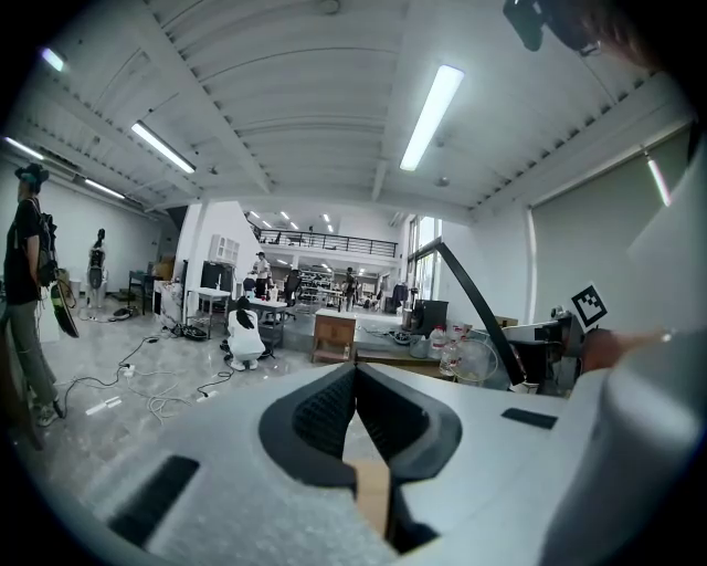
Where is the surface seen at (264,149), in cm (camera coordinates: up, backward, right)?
(183.1, -180.6, -126.0)

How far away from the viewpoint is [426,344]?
8.173ft

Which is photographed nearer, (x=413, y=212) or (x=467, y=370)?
(x=467, y=370)

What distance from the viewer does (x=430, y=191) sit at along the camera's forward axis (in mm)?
2489

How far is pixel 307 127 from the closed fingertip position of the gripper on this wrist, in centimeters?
234.4

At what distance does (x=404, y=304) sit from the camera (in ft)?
21.790

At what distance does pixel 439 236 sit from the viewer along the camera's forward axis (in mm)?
4672

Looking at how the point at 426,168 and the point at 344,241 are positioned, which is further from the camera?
the point at 344,241

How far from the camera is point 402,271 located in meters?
6.702

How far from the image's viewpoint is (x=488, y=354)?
1.486 meters

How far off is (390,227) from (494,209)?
15.256 ft

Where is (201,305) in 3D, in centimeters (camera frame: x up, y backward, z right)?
(-54.5, -277.8, -324.9)

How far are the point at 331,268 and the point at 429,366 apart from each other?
5191mm

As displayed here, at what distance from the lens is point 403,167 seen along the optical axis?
1623 millimetres

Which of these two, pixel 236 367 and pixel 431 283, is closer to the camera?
pixel 236 367

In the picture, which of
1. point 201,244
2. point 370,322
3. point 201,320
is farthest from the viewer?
point 370,322

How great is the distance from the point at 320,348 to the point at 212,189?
397.1 centimetres

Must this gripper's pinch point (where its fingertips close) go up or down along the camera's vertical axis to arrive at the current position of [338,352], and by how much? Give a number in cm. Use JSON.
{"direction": "down", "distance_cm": 112.2}

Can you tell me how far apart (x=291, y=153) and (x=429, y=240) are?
5067mm

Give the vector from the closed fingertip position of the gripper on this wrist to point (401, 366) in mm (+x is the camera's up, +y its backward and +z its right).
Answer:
(-1259, -2195, 706)

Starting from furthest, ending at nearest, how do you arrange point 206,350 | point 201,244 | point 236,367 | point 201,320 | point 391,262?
1. point 391,262
2. point 201,244
3. point 201,320
4. point 206,350
5. point 236,367

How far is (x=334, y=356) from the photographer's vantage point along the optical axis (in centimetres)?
240.1

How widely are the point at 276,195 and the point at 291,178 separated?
42.6 cm

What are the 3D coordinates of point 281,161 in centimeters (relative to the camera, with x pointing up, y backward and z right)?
(180.4, -209.9, -111.6)

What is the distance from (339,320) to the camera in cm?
233.3

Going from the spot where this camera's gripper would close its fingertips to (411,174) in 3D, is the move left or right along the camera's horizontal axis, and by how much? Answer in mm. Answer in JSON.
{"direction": "right", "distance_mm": 830}

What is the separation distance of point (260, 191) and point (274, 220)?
11.849 feet
